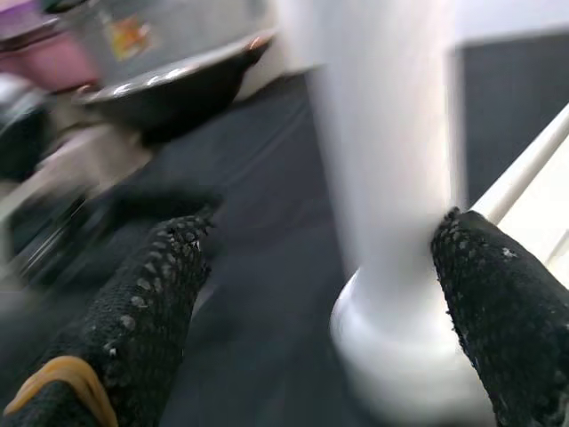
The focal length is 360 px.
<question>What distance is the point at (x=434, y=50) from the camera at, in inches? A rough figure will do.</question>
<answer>Its depth is about 3 inches.</answer>
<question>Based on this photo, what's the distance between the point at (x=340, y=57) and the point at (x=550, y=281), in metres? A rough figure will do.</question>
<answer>Looks like 0.06 metres.</answer>
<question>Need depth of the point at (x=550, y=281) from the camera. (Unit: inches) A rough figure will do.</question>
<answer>Close to 3 inches.</answer>
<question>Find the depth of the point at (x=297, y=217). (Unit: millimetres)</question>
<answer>Around 312 millimetres.</answer>
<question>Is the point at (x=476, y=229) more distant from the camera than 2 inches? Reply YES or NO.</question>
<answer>YES</answer>
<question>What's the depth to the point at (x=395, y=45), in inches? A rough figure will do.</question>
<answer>About 3 inches from the camera.</answer>
